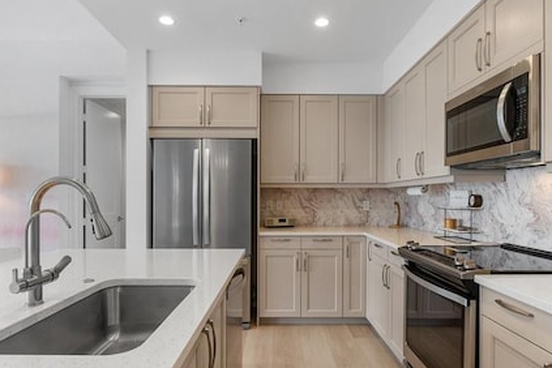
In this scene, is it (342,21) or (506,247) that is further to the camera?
(342,21)

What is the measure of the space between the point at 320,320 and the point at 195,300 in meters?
2.63

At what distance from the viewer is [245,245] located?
336cm

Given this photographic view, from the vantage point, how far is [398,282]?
2.64m

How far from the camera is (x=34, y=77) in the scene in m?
3.84

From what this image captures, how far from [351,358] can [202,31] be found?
294cm

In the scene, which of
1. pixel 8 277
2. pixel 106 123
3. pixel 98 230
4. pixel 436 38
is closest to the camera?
pixel 98 230

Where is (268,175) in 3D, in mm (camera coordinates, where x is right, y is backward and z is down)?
(-96, -3747, -87)

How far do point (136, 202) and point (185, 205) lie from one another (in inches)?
18.7

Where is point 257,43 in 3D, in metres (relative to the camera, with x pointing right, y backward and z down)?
(-0.18, -3.30, -1.29)

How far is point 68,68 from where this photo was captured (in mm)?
3866

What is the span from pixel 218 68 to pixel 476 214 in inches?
102

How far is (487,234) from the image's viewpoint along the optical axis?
8.42 ft

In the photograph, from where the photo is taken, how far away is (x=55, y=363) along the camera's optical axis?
2.24ft

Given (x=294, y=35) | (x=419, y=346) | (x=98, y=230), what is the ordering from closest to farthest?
(x=98, y=230) < (x=419, y=346) < (x=294, y=35)

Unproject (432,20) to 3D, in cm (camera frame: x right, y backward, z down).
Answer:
(111, -263, -117)

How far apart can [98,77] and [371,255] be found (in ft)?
11.5

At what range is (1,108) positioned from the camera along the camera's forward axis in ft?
12.6

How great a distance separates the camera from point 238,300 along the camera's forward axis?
190 centimetres

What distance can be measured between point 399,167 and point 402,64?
0.92m

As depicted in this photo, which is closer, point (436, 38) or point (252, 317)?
point (436, 38)

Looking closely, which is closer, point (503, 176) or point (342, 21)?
point (503, 176)

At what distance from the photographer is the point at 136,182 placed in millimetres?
3337
